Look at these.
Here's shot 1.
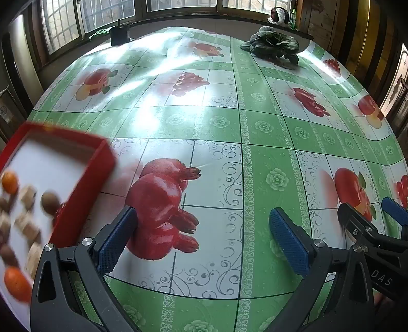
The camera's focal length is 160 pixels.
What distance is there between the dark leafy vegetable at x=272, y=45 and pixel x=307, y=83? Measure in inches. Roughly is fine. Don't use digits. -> Six inches
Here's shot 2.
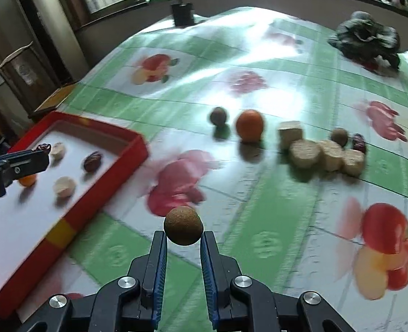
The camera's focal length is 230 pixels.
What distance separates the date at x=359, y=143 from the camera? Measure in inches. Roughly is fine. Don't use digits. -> Eight inches
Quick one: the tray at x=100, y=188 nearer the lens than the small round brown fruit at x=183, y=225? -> No
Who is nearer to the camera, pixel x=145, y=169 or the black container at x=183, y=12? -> Pixel x=145, y=169
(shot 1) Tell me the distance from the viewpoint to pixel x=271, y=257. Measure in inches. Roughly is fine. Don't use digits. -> Four inches
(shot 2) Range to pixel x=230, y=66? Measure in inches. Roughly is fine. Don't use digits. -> Fifteen inches
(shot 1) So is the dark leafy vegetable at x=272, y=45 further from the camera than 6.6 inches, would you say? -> Yes
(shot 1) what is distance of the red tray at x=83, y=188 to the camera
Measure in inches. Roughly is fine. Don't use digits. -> Four inches
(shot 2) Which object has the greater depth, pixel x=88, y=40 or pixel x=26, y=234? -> Pixel x=88, y=40
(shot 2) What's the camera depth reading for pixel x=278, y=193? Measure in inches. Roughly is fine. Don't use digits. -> Eight inches
